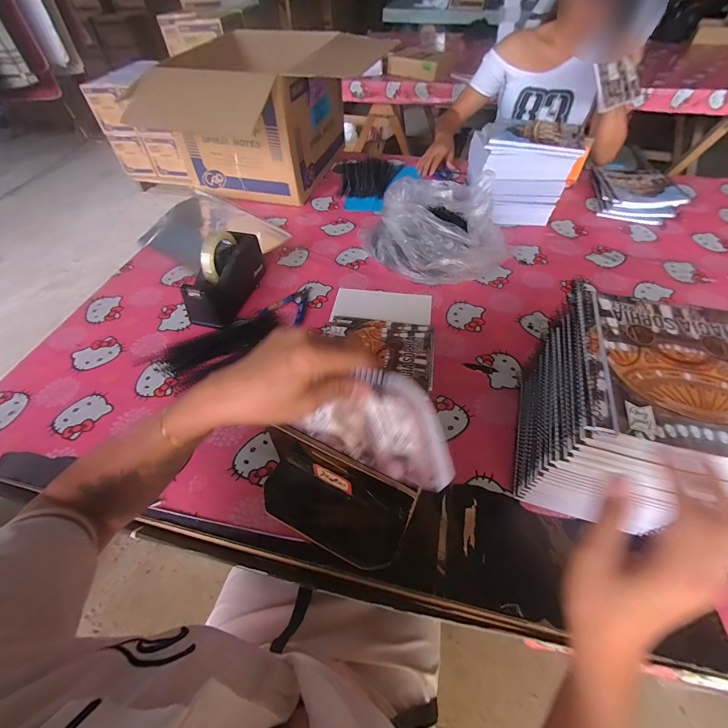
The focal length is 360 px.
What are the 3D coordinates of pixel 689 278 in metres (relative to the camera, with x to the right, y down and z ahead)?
(0.702, -0.184, 0.797)

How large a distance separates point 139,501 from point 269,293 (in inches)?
19.75

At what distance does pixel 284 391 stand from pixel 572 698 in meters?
0.32

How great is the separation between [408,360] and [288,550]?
34.9 cm

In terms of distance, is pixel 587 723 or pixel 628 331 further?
pixel 628 331

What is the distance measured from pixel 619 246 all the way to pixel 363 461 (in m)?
0.88

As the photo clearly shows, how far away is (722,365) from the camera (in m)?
0.36

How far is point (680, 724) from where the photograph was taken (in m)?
0.99

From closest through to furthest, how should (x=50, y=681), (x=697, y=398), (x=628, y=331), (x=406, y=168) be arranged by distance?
(x=50, y=681)
(x=697, y=398)
(x=628, y=331)
(x=406, y=168)

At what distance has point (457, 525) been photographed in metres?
0.47

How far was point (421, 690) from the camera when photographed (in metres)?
0.50

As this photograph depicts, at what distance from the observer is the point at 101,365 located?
0.66 metres

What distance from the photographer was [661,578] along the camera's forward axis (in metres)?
0.23

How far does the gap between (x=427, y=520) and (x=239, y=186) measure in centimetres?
101.8

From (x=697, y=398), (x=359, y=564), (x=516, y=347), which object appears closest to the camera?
(x=697, y=398)

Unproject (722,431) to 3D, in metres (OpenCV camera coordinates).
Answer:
(0.307, 0.059, 0.315)

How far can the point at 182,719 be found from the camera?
0.18 m

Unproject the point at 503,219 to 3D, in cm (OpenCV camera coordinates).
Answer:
(34.8, -36.4, 92.2)

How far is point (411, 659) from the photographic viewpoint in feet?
1.68

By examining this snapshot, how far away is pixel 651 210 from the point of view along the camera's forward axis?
37.12 inches

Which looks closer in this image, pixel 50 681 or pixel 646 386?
pixel 50 681

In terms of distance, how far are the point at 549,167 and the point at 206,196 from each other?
0.93m

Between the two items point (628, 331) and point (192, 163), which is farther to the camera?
point (192, 163)
